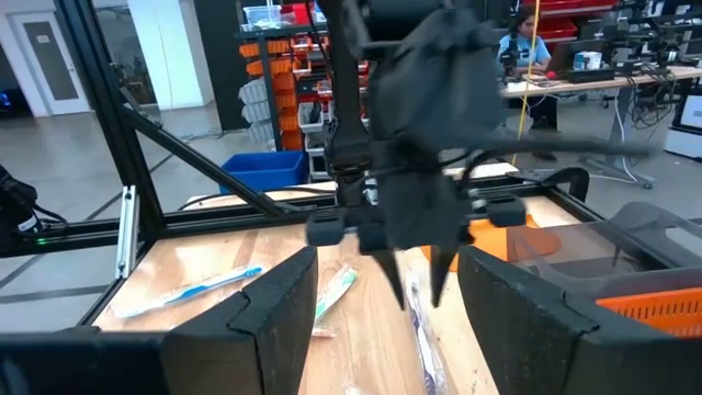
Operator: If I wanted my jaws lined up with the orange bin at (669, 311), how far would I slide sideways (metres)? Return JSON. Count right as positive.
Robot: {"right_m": 0.295}
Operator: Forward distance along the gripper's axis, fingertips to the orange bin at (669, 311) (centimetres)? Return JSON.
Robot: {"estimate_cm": 18.4}
